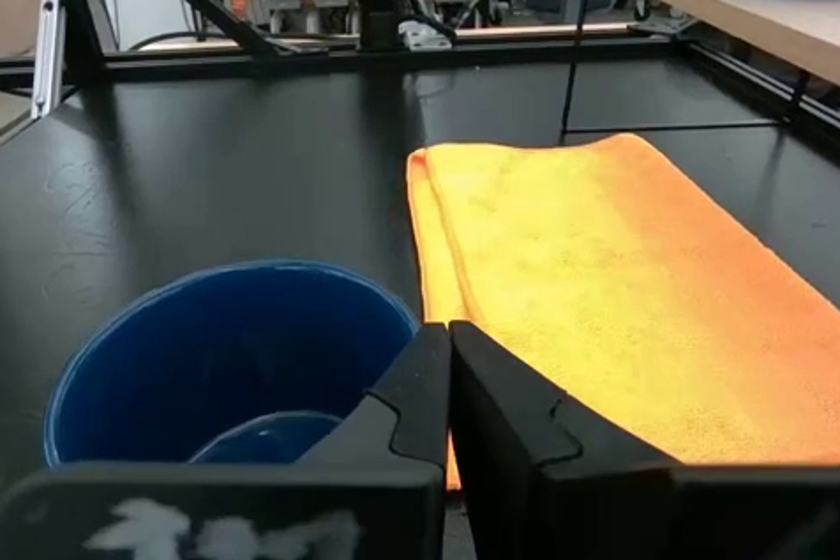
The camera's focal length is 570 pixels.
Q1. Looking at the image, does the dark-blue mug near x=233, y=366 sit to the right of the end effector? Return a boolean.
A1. False

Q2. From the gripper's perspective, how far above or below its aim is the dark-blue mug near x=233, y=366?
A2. 7.2 cm down.

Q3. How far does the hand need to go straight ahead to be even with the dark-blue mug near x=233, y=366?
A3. Around 10.1 cm.

